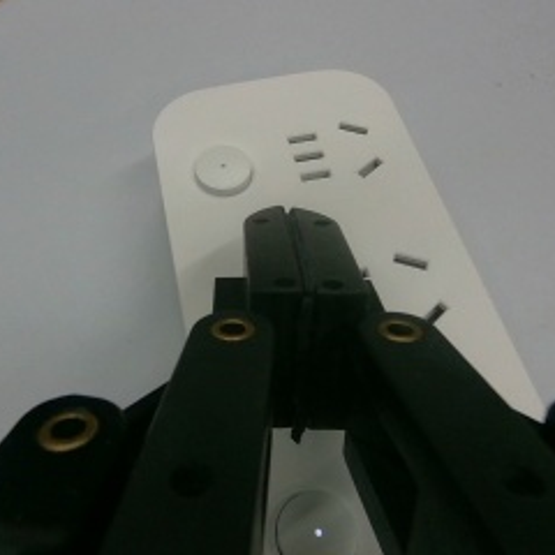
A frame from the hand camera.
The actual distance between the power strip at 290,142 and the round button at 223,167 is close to 2cm.
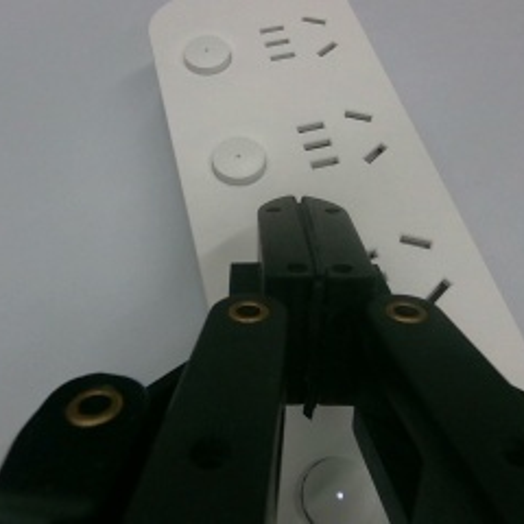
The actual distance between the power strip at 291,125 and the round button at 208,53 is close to 4cm.
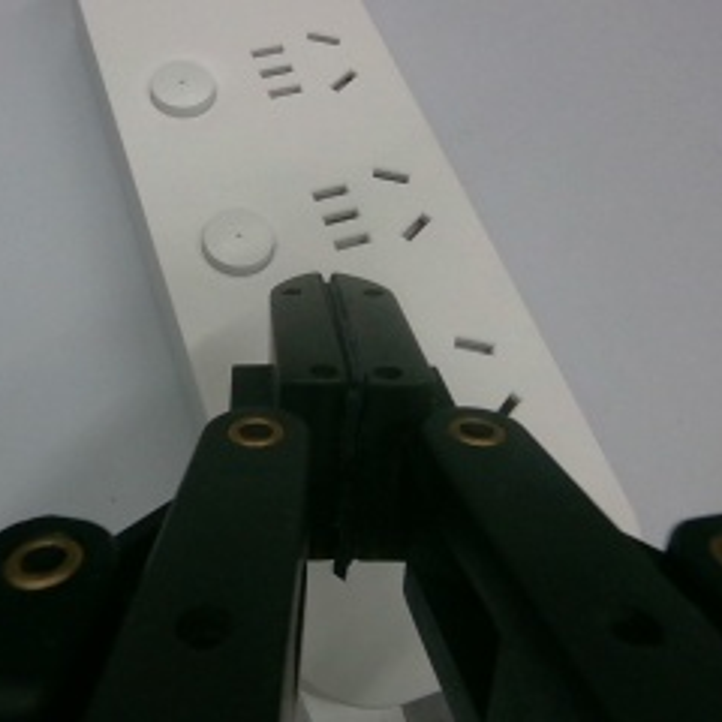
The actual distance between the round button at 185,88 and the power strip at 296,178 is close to 3cm.
